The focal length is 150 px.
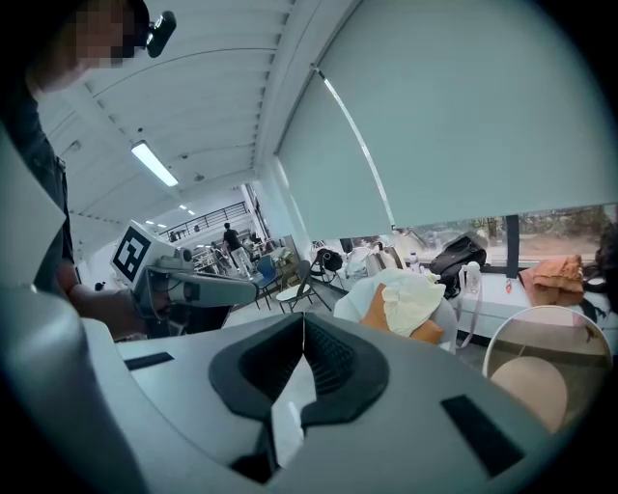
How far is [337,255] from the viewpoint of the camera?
184.5 centimetres

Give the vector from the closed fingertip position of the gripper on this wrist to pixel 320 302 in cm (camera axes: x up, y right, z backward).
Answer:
(-79.7, 20.0, -185.6)

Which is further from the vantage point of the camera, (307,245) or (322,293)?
(307,245)

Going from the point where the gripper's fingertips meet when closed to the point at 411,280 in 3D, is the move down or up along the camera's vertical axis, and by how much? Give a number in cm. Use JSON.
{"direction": "down", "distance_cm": 18.7}

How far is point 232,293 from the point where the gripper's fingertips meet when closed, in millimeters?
101

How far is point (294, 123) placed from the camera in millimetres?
1673

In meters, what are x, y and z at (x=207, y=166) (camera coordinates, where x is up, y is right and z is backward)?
(1.502, -1.963, -2.381)

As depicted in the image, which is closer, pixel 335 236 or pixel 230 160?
pixel 335 236

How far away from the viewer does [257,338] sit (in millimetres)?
64

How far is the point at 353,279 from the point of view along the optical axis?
1482 millimetres

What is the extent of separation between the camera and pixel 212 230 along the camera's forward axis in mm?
4276

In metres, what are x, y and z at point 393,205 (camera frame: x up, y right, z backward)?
(0.288, 0.692, -1.045)

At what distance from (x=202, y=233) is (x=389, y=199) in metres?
5.118

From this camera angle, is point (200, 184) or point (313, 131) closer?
point (313, 131)

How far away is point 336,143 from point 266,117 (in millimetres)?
1270

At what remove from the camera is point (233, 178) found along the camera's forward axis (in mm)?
3144

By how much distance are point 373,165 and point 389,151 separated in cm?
18.7

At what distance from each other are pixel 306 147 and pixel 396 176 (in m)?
1.267

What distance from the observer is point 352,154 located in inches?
46.25

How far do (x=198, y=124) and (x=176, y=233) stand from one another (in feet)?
13.200

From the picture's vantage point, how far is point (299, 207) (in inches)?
101.64

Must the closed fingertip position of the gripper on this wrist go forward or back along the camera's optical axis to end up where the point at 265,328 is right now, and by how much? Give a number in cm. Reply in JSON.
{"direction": "back", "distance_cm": 3.2}

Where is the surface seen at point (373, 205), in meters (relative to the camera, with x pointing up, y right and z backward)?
(0.325, 0.600, -1.226)

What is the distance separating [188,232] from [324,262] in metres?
4.668

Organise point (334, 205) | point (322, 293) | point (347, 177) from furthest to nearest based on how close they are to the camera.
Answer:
point (322, 293), point (334, 205), point (347, 177)

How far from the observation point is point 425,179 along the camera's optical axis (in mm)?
748

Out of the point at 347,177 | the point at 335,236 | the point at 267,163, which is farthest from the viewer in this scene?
the point at 267,163
